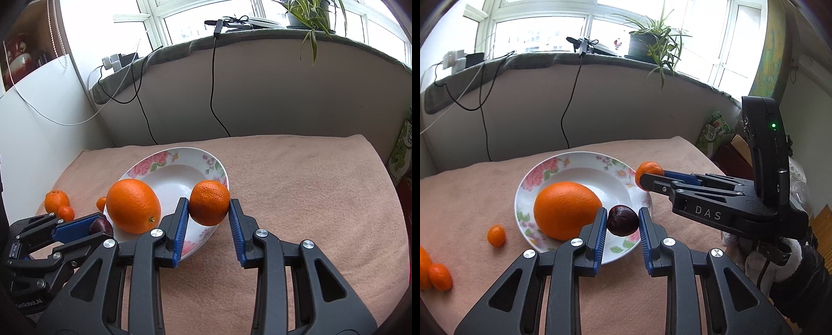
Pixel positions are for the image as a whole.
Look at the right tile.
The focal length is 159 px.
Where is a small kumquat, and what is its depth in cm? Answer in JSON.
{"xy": [496, 235], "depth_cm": 13.4}
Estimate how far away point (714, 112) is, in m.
0.70
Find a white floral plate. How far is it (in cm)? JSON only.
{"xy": [584, 160], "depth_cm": 25.5}
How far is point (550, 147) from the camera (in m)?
0.43
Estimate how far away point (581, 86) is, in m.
0.37
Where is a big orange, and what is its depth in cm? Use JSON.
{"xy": [567, 208], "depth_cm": 14.0}
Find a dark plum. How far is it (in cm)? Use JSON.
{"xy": [623, 220], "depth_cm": 11.0}
